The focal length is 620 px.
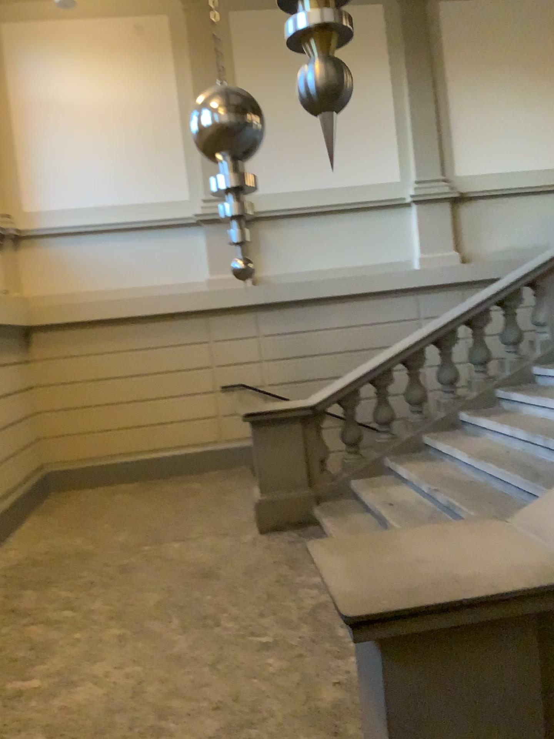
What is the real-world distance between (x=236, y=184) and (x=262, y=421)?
186 centimetres

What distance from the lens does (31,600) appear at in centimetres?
398

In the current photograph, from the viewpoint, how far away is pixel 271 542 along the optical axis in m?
4.59

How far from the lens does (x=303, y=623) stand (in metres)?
3.29

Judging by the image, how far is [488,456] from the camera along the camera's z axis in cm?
427

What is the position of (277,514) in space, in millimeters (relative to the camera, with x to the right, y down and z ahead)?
(10, 1195, 4832)

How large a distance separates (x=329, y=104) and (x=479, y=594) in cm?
126

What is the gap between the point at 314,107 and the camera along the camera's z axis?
1.61 metres

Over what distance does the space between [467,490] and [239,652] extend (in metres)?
1.74

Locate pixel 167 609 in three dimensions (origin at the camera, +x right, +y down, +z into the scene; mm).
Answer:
(-644, 1472, 3662)

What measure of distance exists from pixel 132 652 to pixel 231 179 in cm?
330

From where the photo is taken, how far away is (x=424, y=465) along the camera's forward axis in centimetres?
484

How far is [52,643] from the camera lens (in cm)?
337

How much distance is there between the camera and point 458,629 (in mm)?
1476

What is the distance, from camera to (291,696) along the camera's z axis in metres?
2.66

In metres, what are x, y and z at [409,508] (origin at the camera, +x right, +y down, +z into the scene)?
(0.90, 0.98, 4.13)

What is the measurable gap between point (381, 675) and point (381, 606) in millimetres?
237

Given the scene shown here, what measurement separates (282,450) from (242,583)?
127 cm
